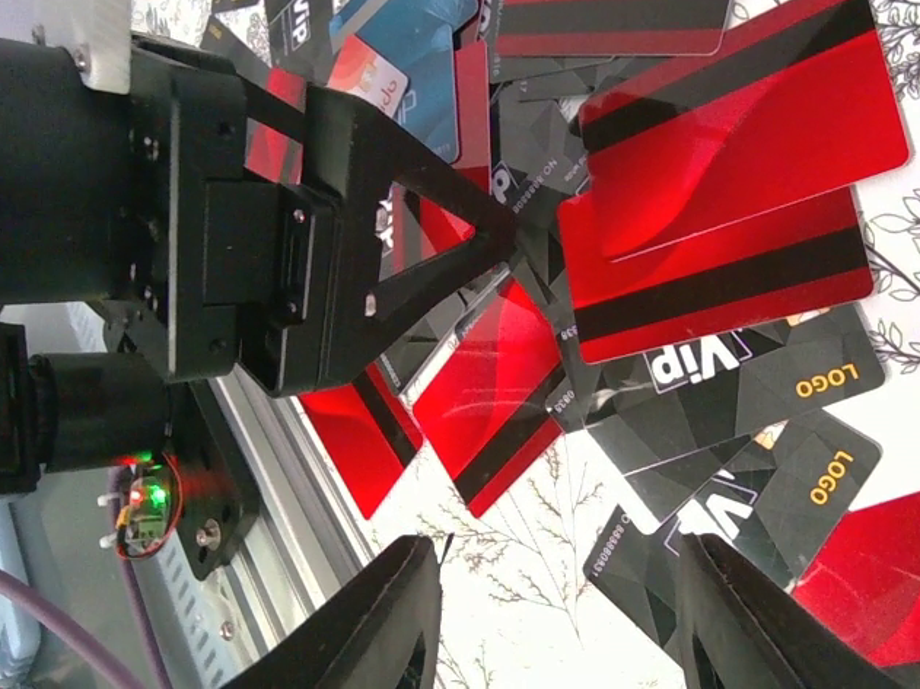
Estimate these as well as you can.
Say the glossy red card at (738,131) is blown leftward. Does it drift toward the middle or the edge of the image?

the middle

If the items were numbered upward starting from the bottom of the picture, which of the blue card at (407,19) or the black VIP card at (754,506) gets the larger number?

the blue card

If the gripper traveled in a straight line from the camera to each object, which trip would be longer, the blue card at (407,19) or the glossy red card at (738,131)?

the blue card

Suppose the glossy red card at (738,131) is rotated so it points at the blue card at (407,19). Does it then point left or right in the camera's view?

left

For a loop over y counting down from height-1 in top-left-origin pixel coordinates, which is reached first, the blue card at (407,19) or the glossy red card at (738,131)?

the glossy red card

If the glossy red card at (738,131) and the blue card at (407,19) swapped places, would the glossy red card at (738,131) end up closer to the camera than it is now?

no

